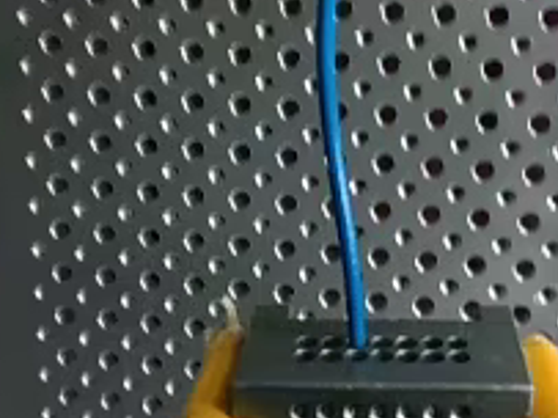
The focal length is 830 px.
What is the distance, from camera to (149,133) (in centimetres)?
35.4

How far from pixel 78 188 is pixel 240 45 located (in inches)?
3.76

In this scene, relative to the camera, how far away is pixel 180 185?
35.6cm

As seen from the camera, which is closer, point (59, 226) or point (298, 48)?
point (298, 48)

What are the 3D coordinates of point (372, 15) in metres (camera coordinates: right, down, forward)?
(0.036, -0.075, 0.321)

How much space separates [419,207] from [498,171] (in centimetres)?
3.5

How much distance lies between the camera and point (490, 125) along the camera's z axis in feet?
1.06

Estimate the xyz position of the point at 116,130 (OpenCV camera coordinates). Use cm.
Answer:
(-6.7, -3.3, 35.7)

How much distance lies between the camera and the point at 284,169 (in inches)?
13.51

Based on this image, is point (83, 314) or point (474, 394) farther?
point (83, 314)

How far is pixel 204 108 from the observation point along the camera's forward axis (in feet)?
1.13

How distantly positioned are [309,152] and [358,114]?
0.03m

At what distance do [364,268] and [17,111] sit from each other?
6.31 inches

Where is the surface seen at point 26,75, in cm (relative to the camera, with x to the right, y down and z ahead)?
(-10.4, -5.5, 36.2)

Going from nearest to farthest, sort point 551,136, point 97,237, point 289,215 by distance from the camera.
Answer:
point 551,136, point 289,215, point 97,237

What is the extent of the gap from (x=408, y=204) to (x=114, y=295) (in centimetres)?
13.8

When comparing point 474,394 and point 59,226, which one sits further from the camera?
point 59,226

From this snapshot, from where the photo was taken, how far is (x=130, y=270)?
0.37m

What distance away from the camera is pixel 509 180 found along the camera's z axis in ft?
1.05

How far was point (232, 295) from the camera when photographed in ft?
1.18

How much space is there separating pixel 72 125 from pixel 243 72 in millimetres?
78

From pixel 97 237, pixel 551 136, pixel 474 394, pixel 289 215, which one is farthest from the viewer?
pixel 97 237

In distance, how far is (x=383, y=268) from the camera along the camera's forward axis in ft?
1.12
